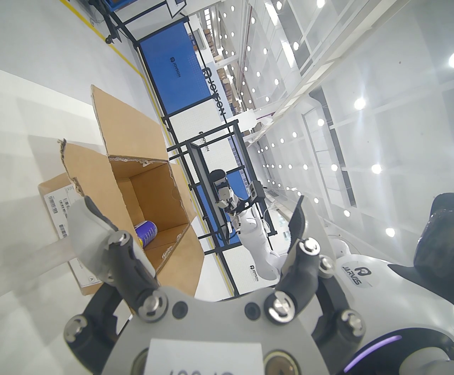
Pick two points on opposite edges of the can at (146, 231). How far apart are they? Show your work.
Real span ≈ 6.1 cm
Edges: (142, 222), (151, 241)
Apparent span = √((151 - 142)² + (241 - 222)²) = 21 px
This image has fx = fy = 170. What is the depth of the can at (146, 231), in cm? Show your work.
Distance = focal length × real span / apparent span = 170 × 6.1 / 21 = 49.4 cm
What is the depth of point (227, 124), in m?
1.059
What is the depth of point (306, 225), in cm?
9.4
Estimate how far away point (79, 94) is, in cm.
136.5
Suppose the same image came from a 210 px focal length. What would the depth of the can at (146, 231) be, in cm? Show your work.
Distance = focal length × real span / apparent span = 210 × 6.1 / 21 = 61.0 cm
